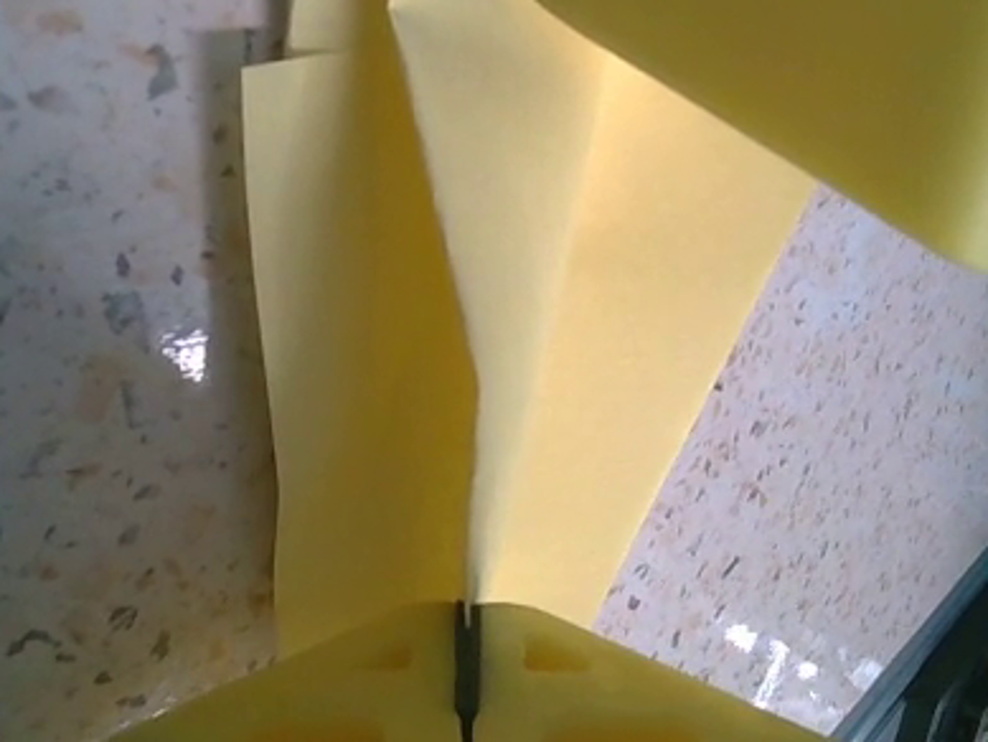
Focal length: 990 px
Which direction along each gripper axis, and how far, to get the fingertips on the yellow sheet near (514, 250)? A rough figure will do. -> 0 cm right, 3 cm up, 2 cm forward.
